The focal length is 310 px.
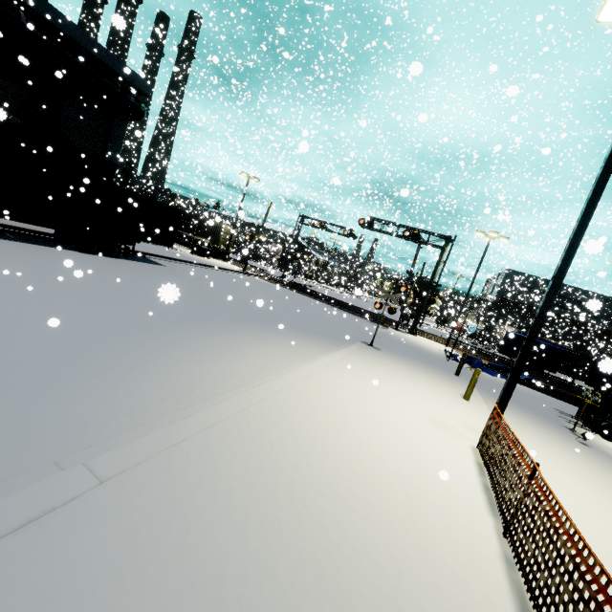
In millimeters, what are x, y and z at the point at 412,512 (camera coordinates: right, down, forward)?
(1392, 2690, 3994)

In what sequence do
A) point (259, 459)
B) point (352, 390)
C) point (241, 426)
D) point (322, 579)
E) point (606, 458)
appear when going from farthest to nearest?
point (606, 458)
point (352, 390)
point (241, 426)
point (259, 459)
point (322, 579)

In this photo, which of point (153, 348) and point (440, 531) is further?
point (153, 348)

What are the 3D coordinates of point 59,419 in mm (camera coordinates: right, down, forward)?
(-3117, 1434, 3873)

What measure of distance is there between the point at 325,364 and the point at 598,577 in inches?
268

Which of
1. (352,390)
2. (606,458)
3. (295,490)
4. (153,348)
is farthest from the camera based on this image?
(606,458)

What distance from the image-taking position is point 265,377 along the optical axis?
722 cm

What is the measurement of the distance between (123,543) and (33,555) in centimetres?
57

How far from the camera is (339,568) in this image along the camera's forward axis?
2.89 m

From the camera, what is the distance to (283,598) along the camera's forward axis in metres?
2.45

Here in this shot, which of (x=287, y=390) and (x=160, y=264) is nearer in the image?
(x=287, y=390)

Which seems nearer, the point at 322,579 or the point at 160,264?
the point at 322,579

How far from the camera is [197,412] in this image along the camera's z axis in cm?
449

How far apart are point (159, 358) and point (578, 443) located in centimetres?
1389

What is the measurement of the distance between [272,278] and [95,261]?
68.2 ft

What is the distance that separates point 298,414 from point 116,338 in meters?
4.36

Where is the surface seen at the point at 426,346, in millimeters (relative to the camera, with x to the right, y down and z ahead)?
(8647, 2905, 21875)

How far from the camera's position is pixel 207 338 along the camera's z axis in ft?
28.5

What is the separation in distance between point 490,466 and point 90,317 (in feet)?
30.9

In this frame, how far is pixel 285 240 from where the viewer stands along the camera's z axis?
68.2 metres

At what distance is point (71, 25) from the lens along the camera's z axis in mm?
16031

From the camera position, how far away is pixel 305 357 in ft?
33.5

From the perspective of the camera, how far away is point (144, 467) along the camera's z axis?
3.25m
